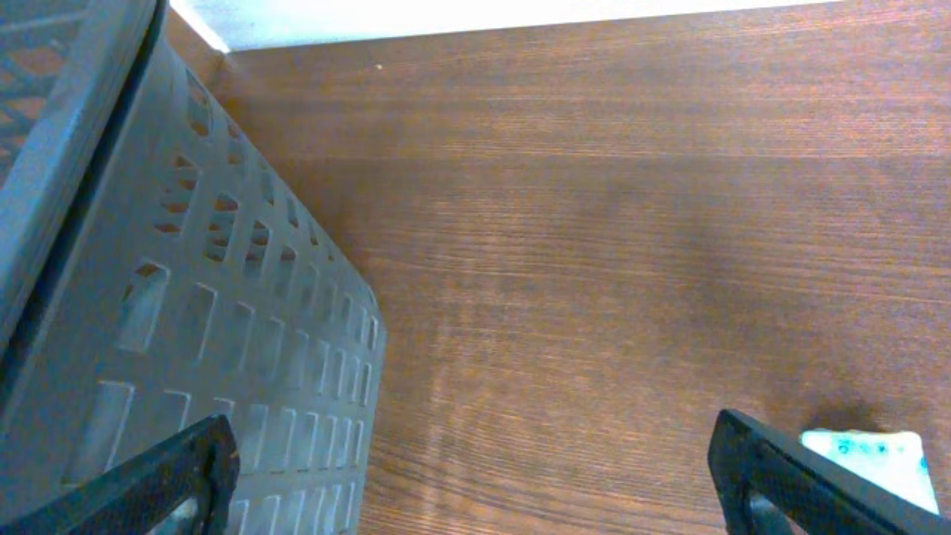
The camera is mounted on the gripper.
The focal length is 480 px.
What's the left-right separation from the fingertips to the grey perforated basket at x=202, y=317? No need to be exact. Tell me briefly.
4in to the left, more or less.
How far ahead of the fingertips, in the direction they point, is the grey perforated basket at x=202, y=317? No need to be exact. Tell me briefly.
3in along the approach axis.
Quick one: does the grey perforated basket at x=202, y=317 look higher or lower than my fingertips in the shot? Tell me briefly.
The grey perforated basket at x=202, y=317 is higher in the shot.
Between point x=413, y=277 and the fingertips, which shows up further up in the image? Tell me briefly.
Point x=413, y=277 is further up in the image.
